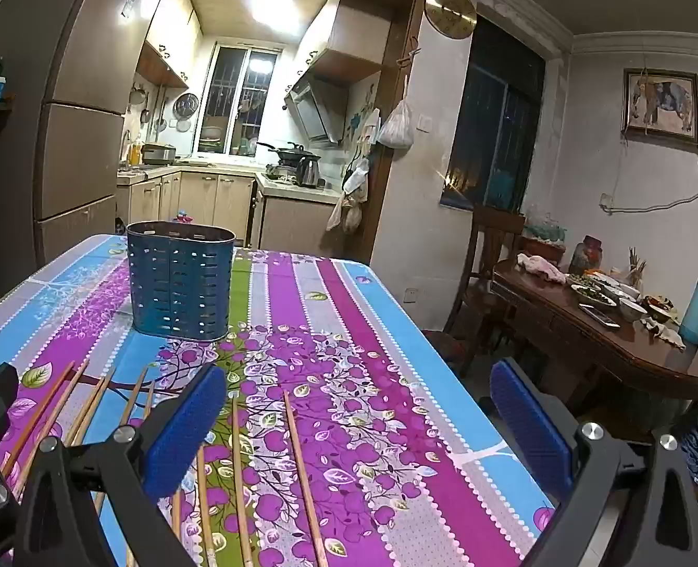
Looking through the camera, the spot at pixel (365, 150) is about 162.1cm away.
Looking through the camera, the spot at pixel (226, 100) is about 300.7cm away.
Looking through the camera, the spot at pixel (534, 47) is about 157.8cm away.
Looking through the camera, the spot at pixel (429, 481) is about 26.1cm away.
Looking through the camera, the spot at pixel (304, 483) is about 23.4cm away.
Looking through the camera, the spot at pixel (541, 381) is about 132.4cm away.
